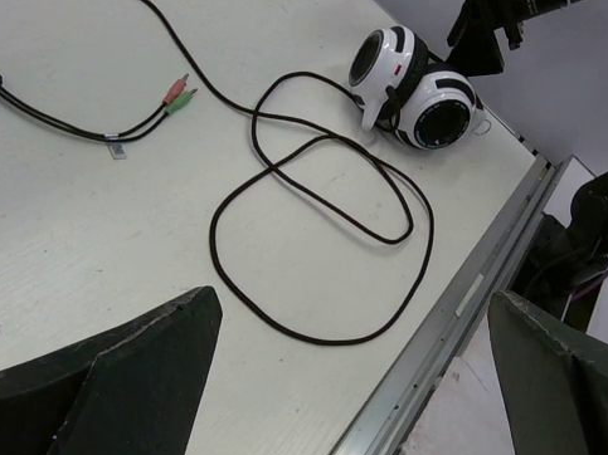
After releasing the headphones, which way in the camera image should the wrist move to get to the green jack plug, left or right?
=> Left.
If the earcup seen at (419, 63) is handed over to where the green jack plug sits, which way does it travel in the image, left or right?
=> Left.
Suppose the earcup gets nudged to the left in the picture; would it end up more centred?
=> Yes.
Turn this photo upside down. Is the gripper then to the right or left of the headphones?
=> Right.
